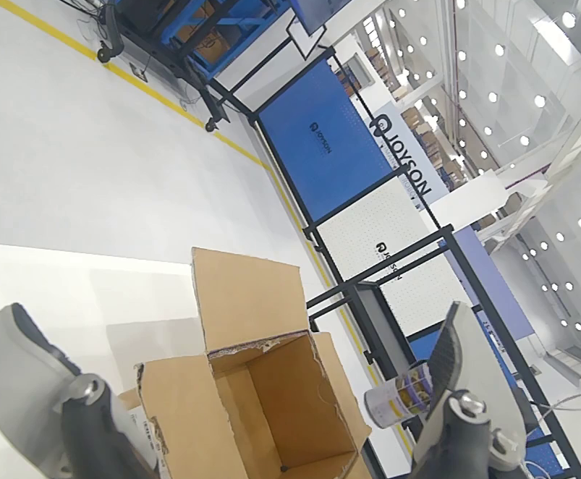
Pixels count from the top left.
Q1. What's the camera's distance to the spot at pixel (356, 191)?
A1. The distance from the camera to the spot at pixel (356, 191) is 11.4 ft.

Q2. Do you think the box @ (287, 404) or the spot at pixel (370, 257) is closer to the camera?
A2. For the box @ (287, 404) versus the spot at pixel (370, 257), closer to the camera is the box @ (287, 404).

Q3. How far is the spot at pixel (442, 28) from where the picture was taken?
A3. From the look of it, the spot at pixel (442, 28) is 16.3 ft from the camera.

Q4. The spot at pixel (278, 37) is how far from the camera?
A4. The spot at pixel (278, 37) is at a depth of 11.3 ft.

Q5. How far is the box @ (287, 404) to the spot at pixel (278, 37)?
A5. The vector from the box @ (287, 404) to the spot at pixel (278, 37) has a length of 11.7 ft.

